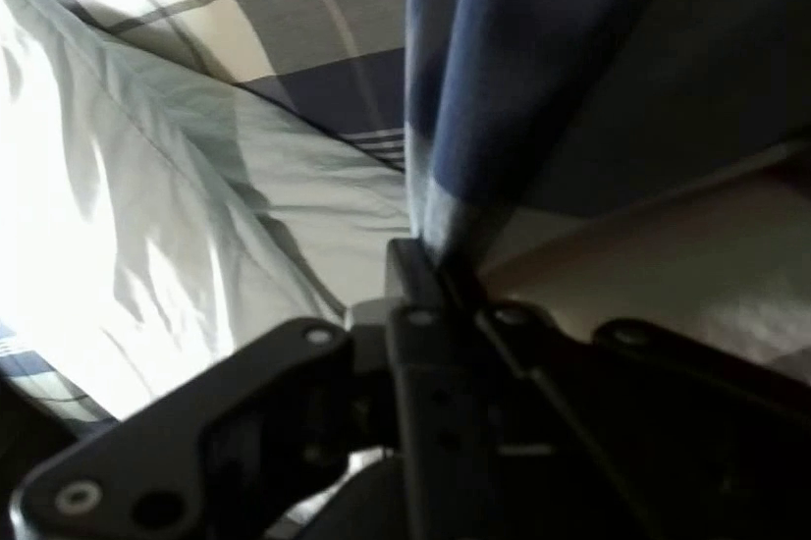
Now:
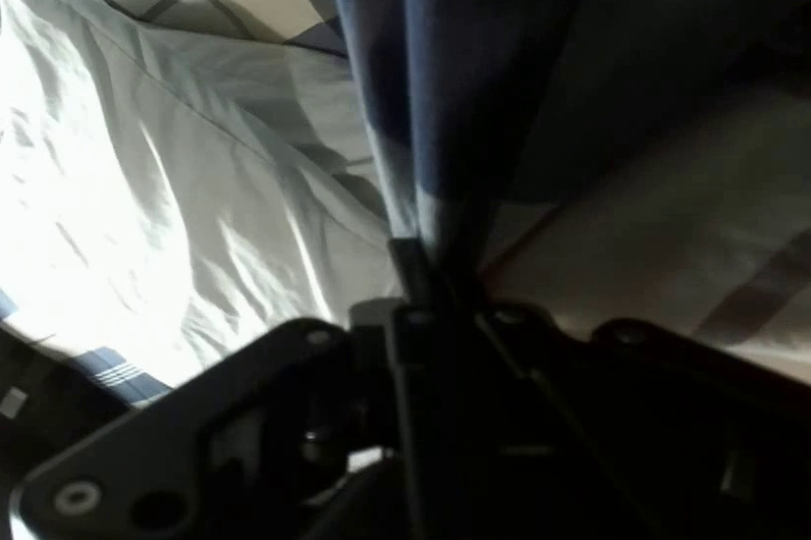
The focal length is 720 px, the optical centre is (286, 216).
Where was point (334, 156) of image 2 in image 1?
[260, 198]
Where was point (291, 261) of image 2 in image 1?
[204, 285]
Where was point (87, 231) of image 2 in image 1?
[19, 219]
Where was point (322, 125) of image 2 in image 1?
[255, 168]
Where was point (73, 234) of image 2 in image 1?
[3, 219]
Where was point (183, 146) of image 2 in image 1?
[127, 165]
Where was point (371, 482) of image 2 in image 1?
on the gripper
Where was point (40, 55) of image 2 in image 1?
[11, 55]
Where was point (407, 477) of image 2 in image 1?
on the gripper
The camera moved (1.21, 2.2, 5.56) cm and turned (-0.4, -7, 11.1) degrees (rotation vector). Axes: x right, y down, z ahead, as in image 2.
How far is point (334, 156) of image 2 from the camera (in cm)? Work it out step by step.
Match in image 1: (260, 198)
Lens distortion: small
Without the rotation = (260, 198) rotated by (0.4, 7, -11.1) degrees = (344, 190)
Parallax in y = 190 − 156 = 34 px
Pixels from centre = 190 − 216 = -26 px
Depth = (focal length × move down − pixels from centre × move ahead) / parallax = (720 × 2.2 − (-26) × 5.56) / 34 = (1584 − (-144.56)) / 34 = 1728.56 / 34 = 50.8 cm
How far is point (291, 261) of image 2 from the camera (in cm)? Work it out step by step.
Match in image 1: (204, 285)
Lens distortion: small
Without the rotation = (204, 285) rotated by (0.4, 7, -11.1) degrees = (306, 286)
Parallax in y = 286 − 261 = 25 px
Pixels from centre = 286 − 216 = 70 px
Depth = (focal length × move down − pixels from centre × move ahead) / parallax = (720 × 2.2 − 70 × 5.56) / 25 = (1584 − 389.2) / 25 = 1194.8 / 25 = 47.8 cm
